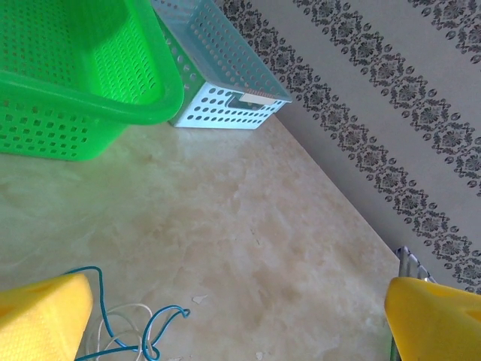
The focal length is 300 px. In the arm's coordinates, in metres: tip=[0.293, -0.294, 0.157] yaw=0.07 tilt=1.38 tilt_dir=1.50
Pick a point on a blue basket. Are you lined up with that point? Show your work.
Blue basket: at (233, 92)
Where the gripper would land, going straight down: below the picture
Error right in the picture ~ 0.030 m
Error up in the picture ~ 0.298 m
Picture right, in the arm's axes = (cos(yaw), sin(yaw)) = (cos(0.07), sin(0.07)) = (0.998, 0.070)
Picture up, in the arm's axes = (-sin(yaw), cos(yaw)) = (-0.070, 0.998)
Move = error right * picture right + error up * picture up = 0.030 * (0.998, 0.070) + 0.298 * (-0.070, 0.998) = (0.009, 0.300) m
Goal = tip + move = (0.293, -0.294) + (0.009, 0.300) = (0.302, 0.006) m
Distance to move = sqrt(0.009**2 + 0.300**2) = 0.300 m
Lined up (within 0.02 m)? 0.300 >= 0.02, so no
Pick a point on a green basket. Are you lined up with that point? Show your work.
Green basket: at (89, 71)
Where the gripper would land, going straight down: below the picture
Error right in the picture ~ -0.117 m
Error up in the picture ~ 0.278 m
Picture right, in the arm's axes = (cos(yaw), sin(yaw)) = (cos(0.07), sin(0.07)) = (0.998, 0.070)
Picture up, in the arm's axes = (-sin(yaw), cos(yaw)) = (-0.070, 0.998)
Move = error right * picture right + error up * picture up = -0.117 * (0.998, 0.070) + 0.278 * (-0.070, 0.998) = (-0.136, 0.269) m
Goal = tip + move = (0.293, -0.294) + (-0.136, 0.269) = (0.157, -0.025) m
Distance to move = sqrt((-0.136)**2 + 0.269**2) = 0.301 m
Lined up (within 0.02 m)? 0.301 >= 0.02, so no
